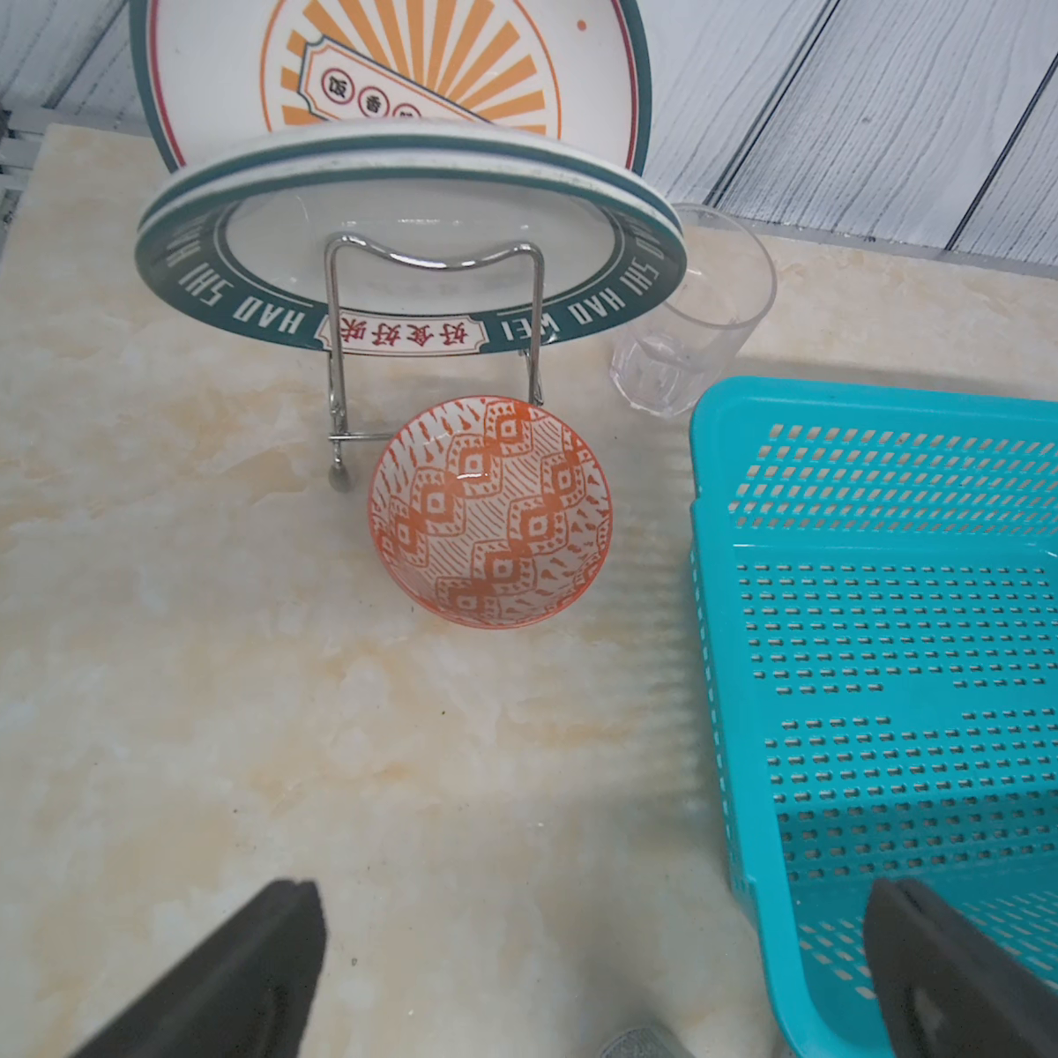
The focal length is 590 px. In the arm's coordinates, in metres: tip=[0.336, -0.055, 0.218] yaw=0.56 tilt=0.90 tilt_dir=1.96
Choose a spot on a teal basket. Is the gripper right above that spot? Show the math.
Teal basket: pixel (1046, 699)
Spot straight below the gripper: (483, 856)
Gap right in the picture ≈ 0.347 m
Gap up in the picture ≈ 0.083 m
Picture right, in the arm's axes = (cos(yaw), sin(yaw)) = (cos(0.56), sin(0.56)) = (0.847, 0.531)
Picture up, in the arm's axes = (-sin(yaw), cos(yaw)) = (-0.531, 0.847)
Move = gap right × picture right + gap up × picture up = 0.347 × (0.847, 0.531) + 0.083 × (-0.531, 0.847) = (0.250, 0.255) m
Goal = tip + move = (0.336, -0.055) + (0.250, 0.255) = (0.586, 0.200) m
Distance to move = √(0.250² + 0.255²) = 0.357 m
Lined up (within 0.02 m)? 0.357 ≥ 0.02, so no
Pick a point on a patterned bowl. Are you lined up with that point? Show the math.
Patterned bowl: pixel (488, 497)
Spot straight below the gripper: (483, 856)
Gap right in the picture ≈ -0.009 m
Gap up in the picture ≈ 0.171 m
Picture right, in the arm's axes = (cos(yaw), sin(yaw)) = (cos(0.56), sin(0.56)) = (0.847, 0.531)
Picture up, in the arm's axes = (-sin(yaw), cos(yaw)) = (-0.531, 0.847)
Move = gap right × picture right + gap up × picture up = -0.009 × (0.847, 0.531) + 0.171 × (-0.531, 0.847) = (-0.098, 0.140) m
Goal = tip + move = (0.336, -0.055) + (-0.098, 0.140) = (0.238, 0.085) m
Distance to move = √((-0.098)² + 0.140²) = 0.171 m
Lined up (within 0.02 m)? 0.171 ≥ 0.02, so no
